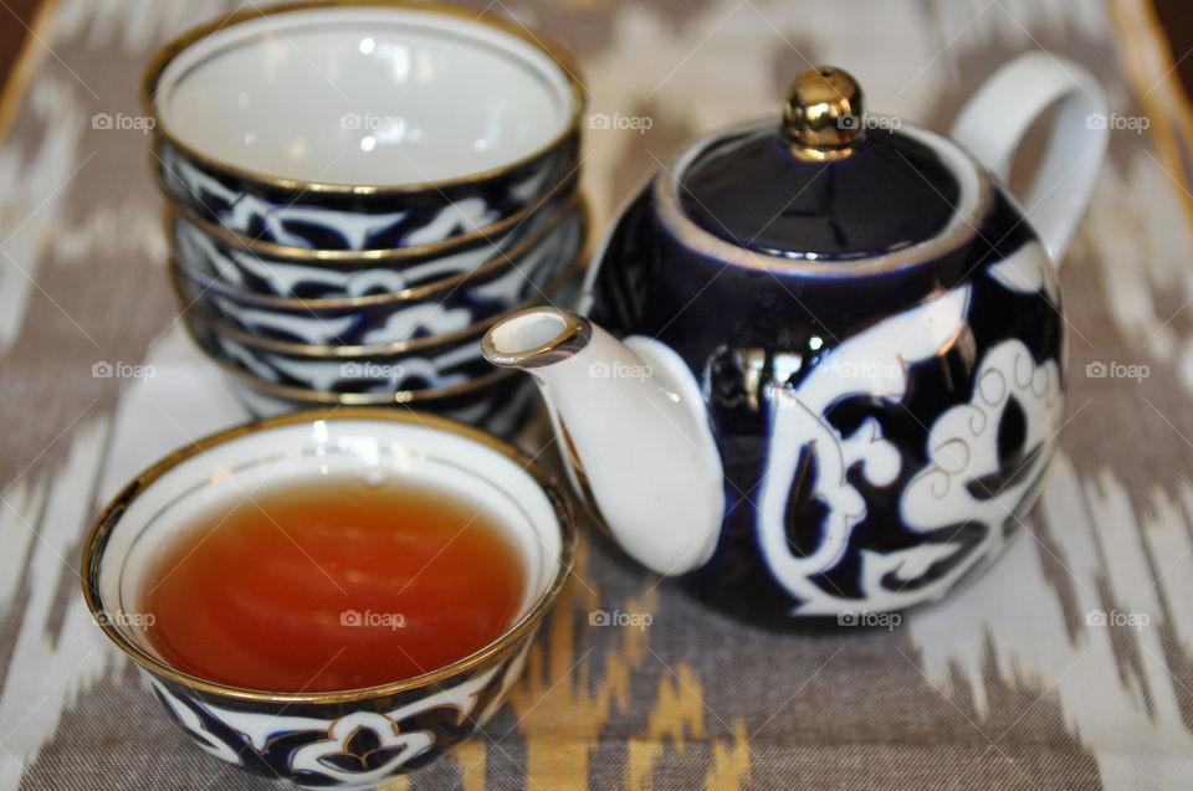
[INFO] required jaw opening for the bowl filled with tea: 113mm.
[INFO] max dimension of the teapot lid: 65mm.
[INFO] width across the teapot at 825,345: 152mm.
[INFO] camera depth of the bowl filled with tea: 458mm.
